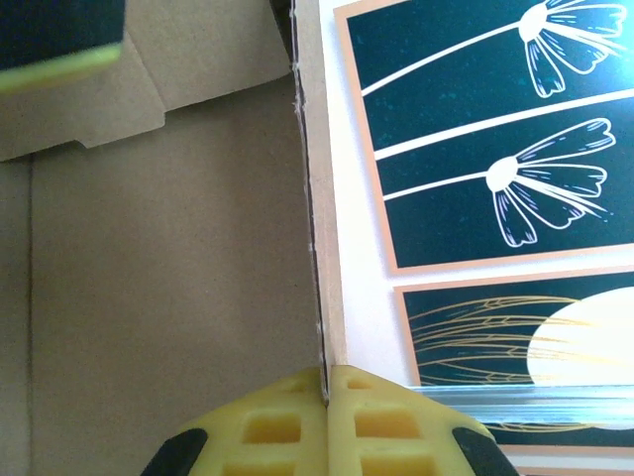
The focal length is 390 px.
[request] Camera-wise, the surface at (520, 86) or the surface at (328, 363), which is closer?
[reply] The surface at (328, 363)
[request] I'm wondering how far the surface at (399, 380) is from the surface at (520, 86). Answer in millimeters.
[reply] ~479 millimeters
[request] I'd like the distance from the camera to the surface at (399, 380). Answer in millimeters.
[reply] ~660 millimeters
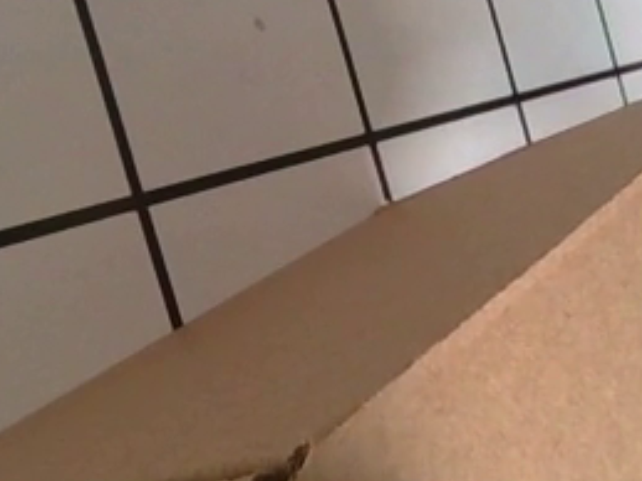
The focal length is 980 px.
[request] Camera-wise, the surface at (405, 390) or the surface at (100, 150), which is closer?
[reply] The surface at (405, 390)
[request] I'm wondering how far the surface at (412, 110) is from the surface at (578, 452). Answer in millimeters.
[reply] ~238 millimeters
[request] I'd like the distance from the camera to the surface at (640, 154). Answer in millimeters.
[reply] ~163 millimeters
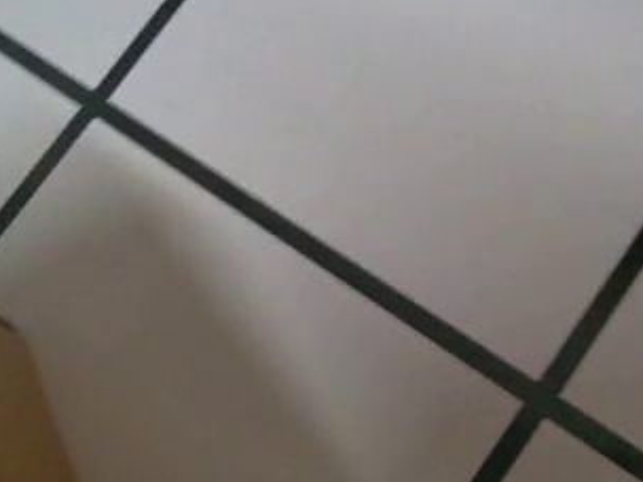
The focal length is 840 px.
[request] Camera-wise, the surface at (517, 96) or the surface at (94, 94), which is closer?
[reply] The surface at (517, 96)
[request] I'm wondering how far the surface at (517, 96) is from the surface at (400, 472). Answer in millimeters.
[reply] ~67 millimeters
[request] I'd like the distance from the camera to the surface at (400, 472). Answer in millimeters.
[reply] ~129 millimeters
